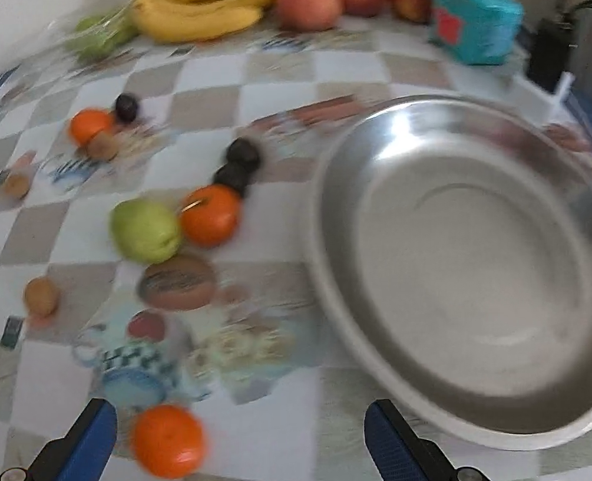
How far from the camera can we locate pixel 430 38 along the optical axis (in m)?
0.366

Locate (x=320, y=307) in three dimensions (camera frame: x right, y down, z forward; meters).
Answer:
(0.014, 0.037, 0.198)

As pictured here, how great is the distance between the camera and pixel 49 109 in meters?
0.343

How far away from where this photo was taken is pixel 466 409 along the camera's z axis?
0.153 m

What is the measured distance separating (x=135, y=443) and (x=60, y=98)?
1.341 ft

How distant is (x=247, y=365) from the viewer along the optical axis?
7.16 inches

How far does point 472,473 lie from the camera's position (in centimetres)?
6.7

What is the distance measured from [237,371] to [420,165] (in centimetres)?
18.7

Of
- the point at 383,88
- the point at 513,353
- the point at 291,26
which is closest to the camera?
the point at 513,353

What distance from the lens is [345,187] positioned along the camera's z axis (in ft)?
0.732

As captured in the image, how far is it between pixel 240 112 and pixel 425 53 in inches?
8.56

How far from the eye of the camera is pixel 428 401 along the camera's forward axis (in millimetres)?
139

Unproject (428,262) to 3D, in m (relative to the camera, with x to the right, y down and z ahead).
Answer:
(0.081, 0.011, 0.211)

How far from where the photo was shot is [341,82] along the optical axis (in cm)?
30.8

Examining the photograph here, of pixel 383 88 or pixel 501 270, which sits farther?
pixel 383 88

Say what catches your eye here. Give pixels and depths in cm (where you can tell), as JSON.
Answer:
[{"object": "metal bowl", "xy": [475, 279], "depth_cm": 20.4}, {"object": "pear", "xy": [146, 231], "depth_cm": 19.5}, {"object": "small box", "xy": [475, 19]}]

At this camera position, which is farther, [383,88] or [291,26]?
[291,26]

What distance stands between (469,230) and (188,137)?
0.222 meters
